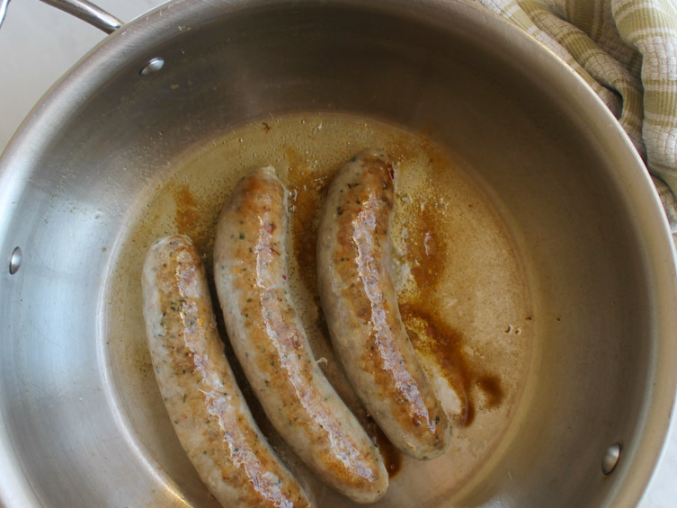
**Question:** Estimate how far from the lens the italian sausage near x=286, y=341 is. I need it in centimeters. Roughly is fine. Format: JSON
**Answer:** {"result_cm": 30}

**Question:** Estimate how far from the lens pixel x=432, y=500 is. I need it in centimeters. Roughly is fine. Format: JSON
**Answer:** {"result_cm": 35}

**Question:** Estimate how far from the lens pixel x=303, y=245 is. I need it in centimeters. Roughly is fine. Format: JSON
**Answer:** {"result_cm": 35}

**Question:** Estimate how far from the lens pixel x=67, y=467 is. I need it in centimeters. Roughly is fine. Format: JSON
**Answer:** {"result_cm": 32}

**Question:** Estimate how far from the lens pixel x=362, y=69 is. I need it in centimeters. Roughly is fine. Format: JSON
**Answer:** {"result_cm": 33}

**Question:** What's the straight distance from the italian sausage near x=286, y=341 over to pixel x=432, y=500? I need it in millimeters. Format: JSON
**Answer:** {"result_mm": 114}

